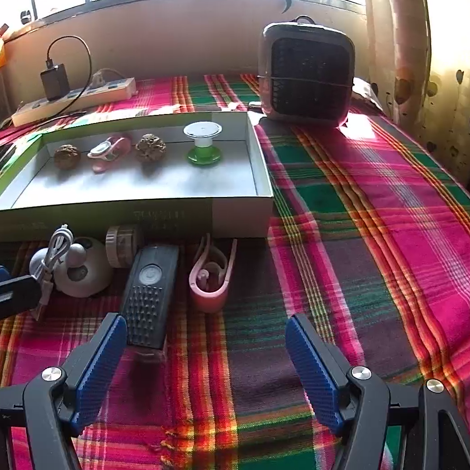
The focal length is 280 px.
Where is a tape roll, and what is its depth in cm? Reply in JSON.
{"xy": [121, 244], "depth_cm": 15.8}
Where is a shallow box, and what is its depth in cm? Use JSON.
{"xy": [133, 214], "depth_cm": 17.2}
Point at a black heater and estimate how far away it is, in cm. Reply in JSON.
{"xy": [304, 75], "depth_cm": 25.8}
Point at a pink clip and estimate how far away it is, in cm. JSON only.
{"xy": [212, 277], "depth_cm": 15.7}
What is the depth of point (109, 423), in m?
0.11
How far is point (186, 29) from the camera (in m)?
0.46
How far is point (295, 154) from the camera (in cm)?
26.4
